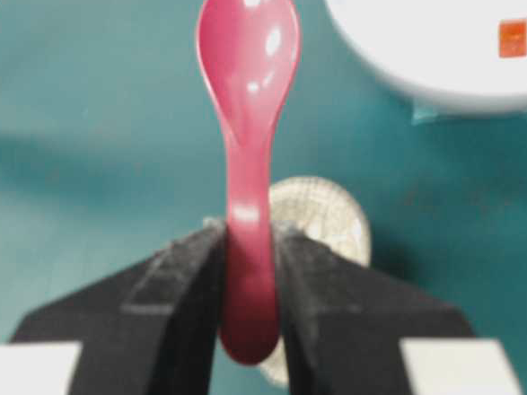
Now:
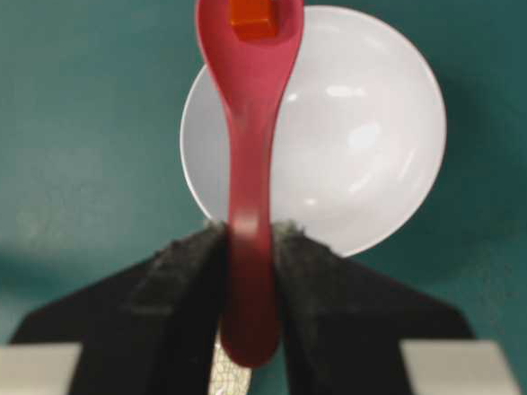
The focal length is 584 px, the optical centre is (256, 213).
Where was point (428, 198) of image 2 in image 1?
out of view
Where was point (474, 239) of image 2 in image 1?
out of view
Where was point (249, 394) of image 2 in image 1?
hidden
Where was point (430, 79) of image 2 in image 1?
out of view
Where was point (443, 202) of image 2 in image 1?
out of view
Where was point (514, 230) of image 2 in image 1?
out of view
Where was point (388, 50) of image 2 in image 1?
out of view
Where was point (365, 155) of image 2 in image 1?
out of view
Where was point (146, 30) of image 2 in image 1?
out of view
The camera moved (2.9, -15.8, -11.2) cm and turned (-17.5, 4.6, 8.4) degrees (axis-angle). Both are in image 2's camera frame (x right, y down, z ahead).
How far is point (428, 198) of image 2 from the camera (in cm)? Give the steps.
Same point in image 1: out of view, so can't triangulate
Depth by eye ≈ 38.7 cm
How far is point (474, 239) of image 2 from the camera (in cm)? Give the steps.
Same point in image 1: out of view, so can't triangulate
Depth by eye ≈ 37.6 cm
